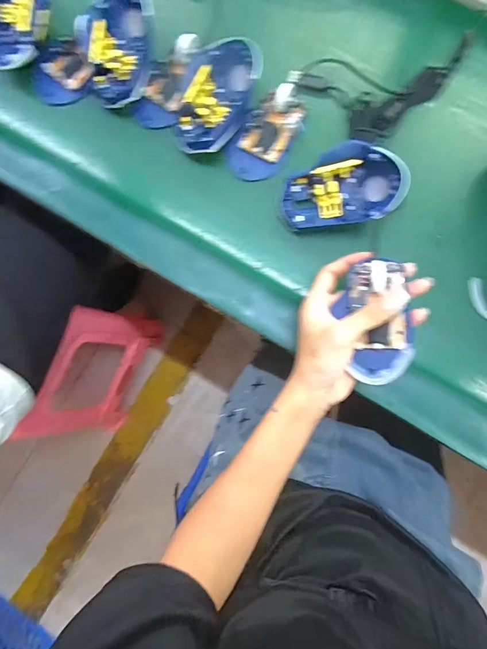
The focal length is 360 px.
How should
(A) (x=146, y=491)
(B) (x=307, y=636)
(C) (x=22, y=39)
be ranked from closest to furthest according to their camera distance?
(B) (x=307, y=636) → (C) (x=22, y=39) → (A) (x=146, y=491)

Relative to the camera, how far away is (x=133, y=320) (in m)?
1.104

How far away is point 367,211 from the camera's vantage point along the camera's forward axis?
0.364 metres

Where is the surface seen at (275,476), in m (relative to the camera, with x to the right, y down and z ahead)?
(0.031, 0.145, 0.343)

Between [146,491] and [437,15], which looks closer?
[437,15]

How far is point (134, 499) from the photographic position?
106.0cm

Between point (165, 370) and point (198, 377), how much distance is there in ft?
0.356

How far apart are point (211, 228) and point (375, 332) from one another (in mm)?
211

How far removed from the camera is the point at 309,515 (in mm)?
397

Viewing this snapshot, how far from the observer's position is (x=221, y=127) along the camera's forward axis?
393mm

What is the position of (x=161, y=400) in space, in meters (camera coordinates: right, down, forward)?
(-0.253, 0.235, 1.110)

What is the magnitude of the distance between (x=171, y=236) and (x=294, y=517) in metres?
0.342

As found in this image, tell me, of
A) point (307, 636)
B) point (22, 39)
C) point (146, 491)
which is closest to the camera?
point (307, 636)

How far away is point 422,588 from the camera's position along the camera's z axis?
36.8 centimetres

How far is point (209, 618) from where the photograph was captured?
0.305 meters

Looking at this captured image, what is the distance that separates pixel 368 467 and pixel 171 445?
0.747 m

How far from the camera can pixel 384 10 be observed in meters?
0.421

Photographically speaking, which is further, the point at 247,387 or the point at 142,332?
the point at 142,332

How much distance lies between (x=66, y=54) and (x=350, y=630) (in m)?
0.655

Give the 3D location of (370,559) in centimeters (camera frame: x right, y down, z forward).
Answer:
(13.0, 24.1, 36.9)

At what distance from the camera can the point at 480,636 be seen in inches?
13.97

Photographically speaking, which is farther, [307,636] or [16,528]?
[16,528]

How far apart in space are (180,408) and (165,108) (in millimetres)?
866
